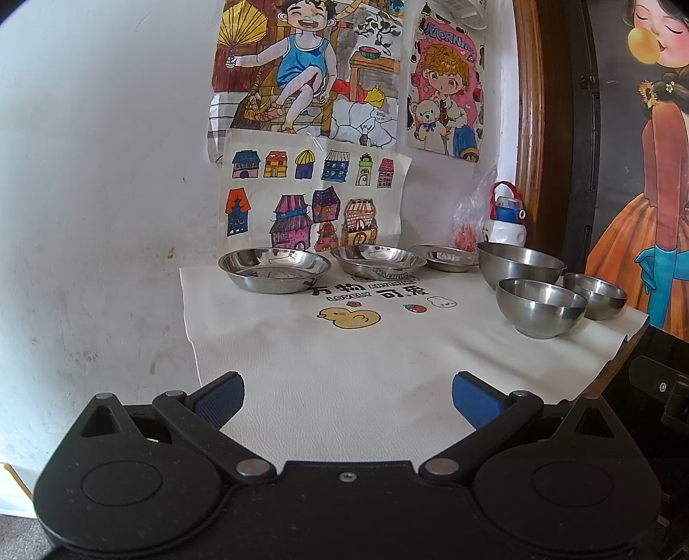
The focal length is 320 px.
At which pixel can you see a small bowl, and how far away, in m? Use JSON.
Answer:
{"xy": [595, 295], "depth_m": 0.384}

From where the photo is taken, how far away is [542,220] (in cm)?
73.7

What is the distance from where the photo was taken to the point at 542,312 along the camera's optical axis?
1.039 ft

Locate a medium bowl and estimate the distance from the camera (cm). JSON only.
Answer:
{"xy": [541, 307], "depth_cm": 31.5}

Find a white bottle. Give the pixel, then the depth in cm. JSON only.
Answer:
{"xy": [506, 227], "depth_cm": 67.1}

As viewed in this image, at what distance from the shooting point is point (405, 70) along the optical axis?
0.56 meters

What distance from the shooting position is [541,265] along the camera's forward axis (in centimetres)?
51.2

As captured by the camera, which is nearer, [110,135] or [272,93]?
[110,135]

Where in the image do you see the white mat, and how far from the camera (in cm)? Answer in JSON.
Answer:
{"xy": [345, 366], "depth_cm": 27.3}

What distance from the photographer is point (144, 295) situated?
47.0 cm

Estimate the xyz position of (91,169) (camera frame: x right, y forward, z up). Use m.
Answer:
(-0.408, 0.356, 0.203)

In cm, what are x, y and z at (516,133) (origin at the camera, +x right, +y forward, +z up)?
(45.3, 70.0, 44.3)

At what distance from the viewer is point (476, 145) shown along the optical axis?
72.1cm

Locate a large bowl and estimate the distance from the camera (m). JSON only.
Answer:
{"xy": [519, 264], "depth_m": 0.432}

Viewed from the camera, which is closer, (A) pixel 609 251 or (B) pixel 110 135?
(B) pixel 110 135

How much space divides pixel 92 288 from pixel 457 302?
1.943 ft

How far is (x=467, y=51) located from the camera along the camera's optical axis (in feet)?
1.98

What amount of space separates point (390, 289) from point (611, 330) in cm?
34.2

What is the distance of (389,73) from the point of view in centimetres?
54.1

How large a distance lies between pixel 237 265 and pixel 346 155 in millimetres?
295

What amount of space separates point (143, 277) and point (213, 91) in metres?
0.33
